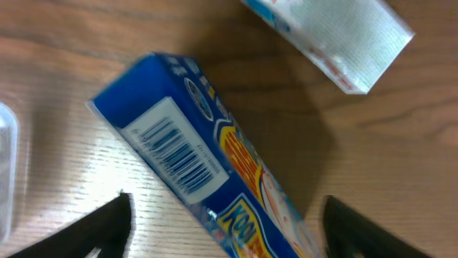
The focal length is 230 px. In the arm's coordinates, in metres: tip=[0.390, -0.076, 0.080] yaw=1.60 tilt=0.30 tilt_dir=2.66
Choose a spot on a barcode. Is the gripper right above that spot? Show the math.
Barcode: at (170, 145)
Spot straight below the gripper: (226, 213)
Gap right in the picture: about -0.020 m
Gap up in the picture: about 0.032 m
Picture right, in the arm's axes = (cos(yaw), sin(yaw)) = (cos(1.60), sin(1.60)) = (-0.029, 1.000)
Picture up, in the arm's axes = (-sin(yaw), cos(yaw)) = (-1.000, -0.029)
Move = gap right * picture right + gap up * picture up = -0.020 * (-0.029, 1.000) + 0.032 * (-1.000, -0.029) = (-0.031, -0.021) m
New position = tip + move = (0.390, -0.076) + (-0.031, -0.021) = (0.359, -0.097) m
Distance to move = sqrt((-0.031)^2 + (-0.021)^2) = 0.037 m
Lined up (within 0.02 m)? 0.037 >= 0.02, so no
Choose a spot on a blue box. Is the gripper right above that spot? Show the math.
Blue box: at (161, 108)
Spot straight below the gripper: (226, 213)
Gap right in the picture: about -0.023 m
Gap up in the picture: about 0.044 m
Picture right, in the arm's axes = (cos(yaw), sin(yaw)) = (cos(1.60), sin(1.60)) = (-0.029, 1.000)
Picture up, in the arm's axes = (-sin(yaw), cos(yaw)) = (-1.000, -0.029)
Move = gap right * picture right + gap up * picture up = -0.023 * (-0.029, 1.000) + 0.044 * (-1.000, -0.029) = (-0.043, -0.024) m
New position = tip + move = (0.390, -0.076) + (-0.043, -0.024) = (0.347, -0.100) m
Distance to move = sqrt((-0.043)^2 + (-0.024)^2) = 0.049 m
Lined up (within 0.02 m)? 0.049 >= 0.02, so no
